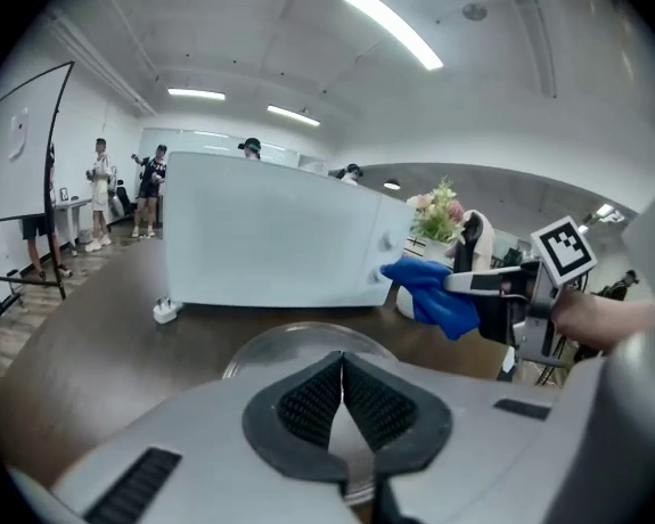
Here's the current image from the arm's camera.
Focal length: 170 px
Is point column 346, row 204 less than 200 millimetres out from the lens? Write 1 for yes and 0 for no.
0
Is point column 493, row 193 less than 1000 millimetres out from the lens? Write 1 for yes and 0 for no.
0
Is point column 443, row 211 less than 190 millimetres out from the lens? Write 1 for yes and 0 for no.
0
